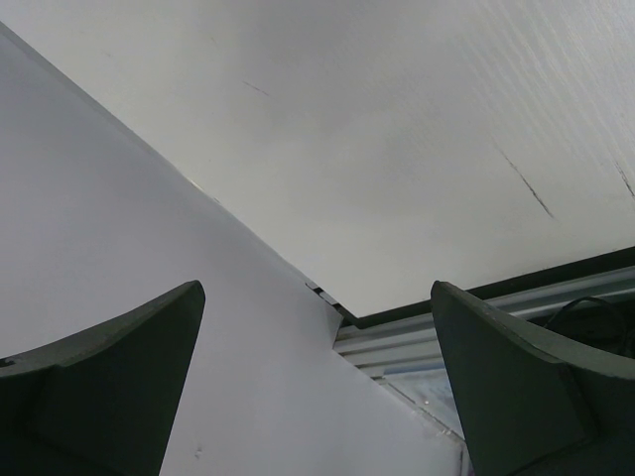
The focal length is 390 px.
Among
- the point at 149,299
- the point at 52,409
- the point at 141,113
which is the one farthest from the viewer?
the point at 149,299

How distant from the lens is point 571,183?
21.4cm

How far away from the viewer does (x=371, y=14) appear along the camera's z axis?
18.4cm

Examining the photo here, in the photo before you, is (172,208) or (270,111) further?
(172,208)

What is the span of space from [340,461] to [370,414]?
7.1 centimetres

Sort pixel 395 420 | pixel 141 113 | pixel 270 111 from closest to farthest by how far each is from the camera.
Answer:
1. pixel 270 111
2. pixel 141 113
3. pixel 395 420

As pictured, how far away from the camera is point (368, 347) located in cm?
43.3

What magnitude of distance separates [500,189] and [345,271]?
151 mm

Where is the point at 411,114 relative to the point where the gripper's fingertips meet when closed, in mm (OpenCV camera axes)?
(52, -89, 65)

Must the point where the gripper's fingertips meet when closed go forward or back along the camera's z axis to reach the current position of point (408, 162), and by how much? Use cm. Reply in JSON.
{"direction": "forward", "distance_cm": 8.8}

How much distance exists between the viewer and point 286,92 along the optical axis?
23.0 cm

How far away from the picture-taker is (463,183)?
0.236 meters

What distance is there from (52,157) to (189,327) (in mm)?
280

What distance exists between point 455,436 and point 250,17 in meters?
0.571

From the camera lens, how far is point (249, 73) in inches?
8.98

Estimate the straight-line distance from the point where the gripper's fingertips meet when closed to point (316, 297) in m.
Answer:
0.324

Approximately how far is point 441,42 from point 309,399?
0.363 metres

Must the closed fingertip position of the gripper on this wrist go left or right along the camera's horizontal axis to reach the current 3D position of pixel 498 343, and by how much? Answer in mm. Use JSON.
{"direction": "right", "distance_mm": 45}

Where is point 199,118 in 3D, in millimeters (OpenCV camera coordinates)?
(-82, -86, 266)

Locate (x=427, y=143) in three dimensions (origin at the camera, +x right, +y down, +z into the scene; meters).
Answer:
(0.062, -0.058, 0.224)

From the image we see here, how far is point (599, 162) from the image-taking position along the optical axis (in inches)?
7.87

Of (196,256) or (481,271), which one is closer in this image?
(481,271)

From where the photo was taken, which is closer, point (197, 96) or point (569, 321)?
point (197, 96)

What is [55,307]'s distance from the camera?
11.53 inches

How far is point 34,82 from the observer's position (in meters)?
0.326

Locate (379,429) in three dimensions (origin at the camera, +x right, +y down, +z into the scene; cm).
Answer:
(7.3, 22.9, 47.7)

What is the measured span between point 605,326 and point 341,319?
274 millimetres
